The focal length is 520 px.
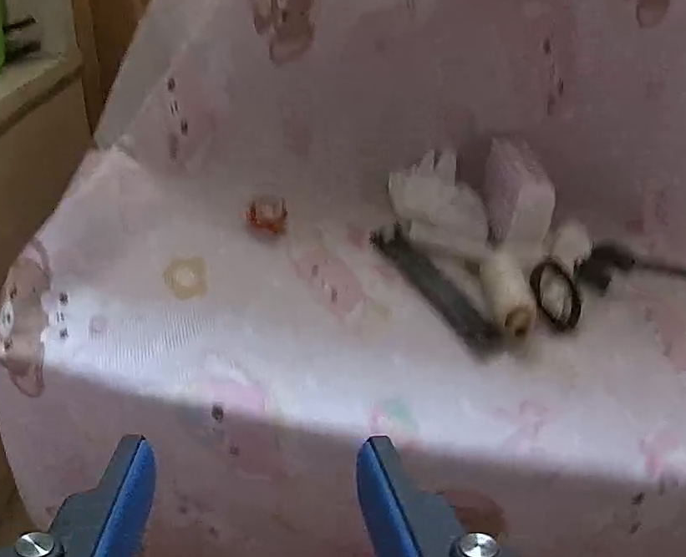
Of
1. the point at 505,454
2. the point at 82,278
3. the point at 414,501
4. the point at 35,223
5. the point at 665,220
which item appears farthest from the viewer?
the point at 35,223

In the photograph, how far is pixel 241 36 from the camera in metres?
0.309

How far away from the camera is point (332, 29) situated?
320 mm

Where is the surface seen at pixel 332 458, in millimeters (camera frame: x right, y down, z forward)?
(-3, 77, 211)

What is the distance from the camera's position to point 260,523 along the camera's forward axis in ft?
0.866

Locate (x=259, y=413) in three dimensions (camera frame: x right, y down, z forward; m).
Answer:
(-0.034, 0.057, 0.207)

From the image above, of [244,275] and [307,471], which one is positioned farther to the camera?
[244,275]

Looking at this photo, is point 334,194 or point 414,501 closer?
point 414,501

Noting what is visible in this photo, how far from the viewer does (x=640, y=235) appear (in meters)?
0.361

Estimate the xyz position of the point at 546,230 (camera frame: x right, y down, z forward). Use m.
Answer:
(0.123, -0.030, 0.292)

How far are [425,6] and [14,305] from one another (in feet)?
0.979

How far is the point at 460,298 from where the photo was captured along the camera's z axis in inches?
10.67

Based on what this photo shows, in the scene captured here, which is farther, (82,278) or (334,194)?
(334,194)

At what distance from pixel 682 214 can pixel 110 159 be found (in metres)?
0.448

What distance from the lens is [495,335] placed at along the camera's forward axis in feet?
0.830

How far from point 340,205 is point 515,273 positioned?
12.4 centimetres

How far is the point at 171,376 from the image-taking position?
21.5 cm

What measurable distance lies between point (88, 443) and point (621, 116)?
1.316 feet

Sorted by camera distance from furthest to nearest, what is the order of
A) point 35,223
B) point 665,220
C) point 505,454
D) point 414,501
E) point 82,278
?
point 35,223 > point 665,220 > point 82,278 > point 505,454 > point 414,501

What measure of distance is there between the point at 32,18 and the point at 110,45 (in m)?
0.204

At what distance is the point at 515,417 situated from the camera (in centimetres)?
22.1

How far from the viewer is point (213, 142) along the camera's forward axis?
0.325 m

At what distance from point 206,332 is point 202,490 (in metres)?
0.087
